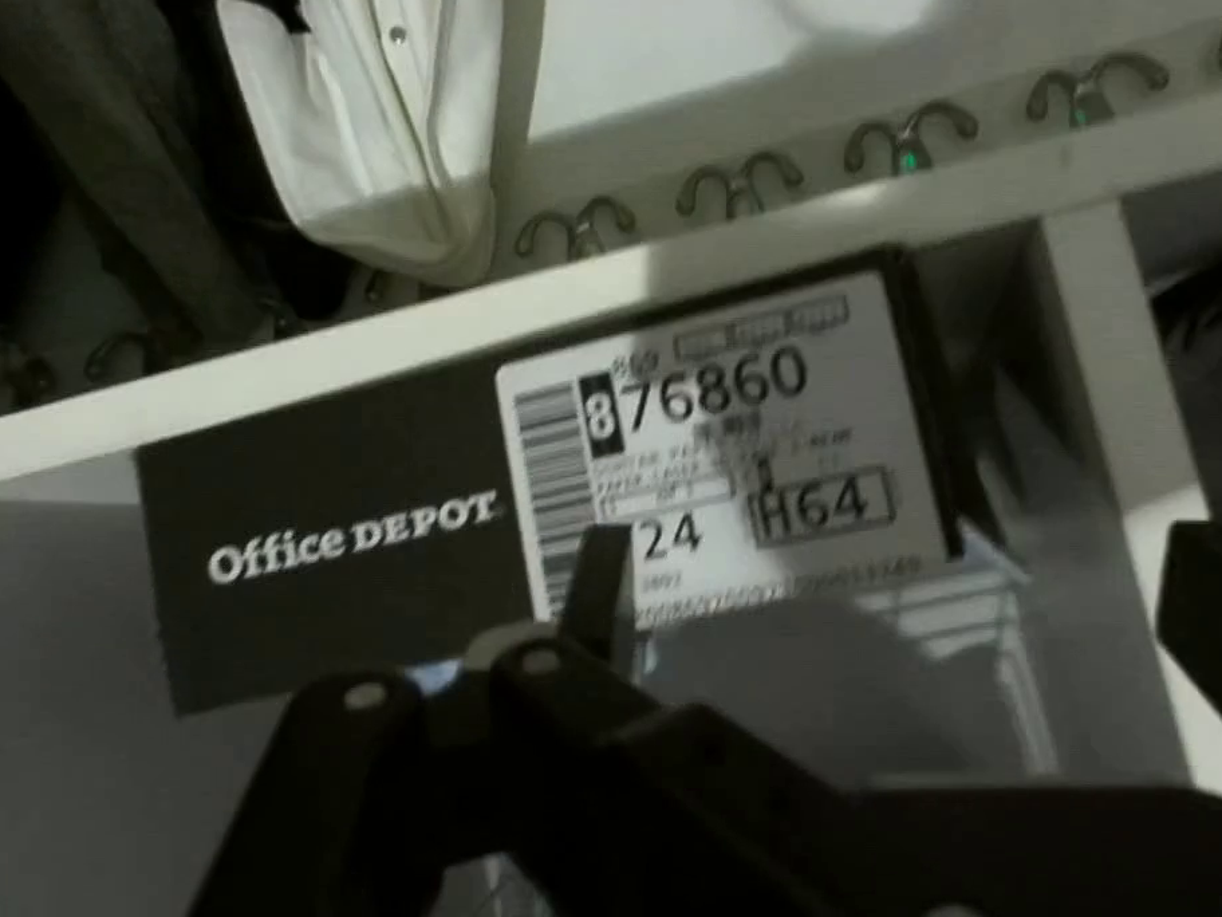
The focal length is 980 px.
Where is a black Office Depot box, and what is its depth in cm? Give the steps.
Location: (367, 519)
Edge pixels: (157, 608), (945, 401)
Size in the image = sqrt((945 - 157)**2 + (608 - 401)**2) = 815 px
True size ~ 21.9 cm
Depth = focal length * true size / size in the image = 980 * 21.9 / 815 = 26.3 cm
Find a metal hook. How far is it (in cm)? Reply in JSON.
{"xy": [1083, 87], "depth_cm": 50.1}
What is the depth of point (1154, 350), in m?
0.23
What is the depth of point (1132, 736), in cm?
28.6
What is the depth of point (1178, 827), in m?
0.09
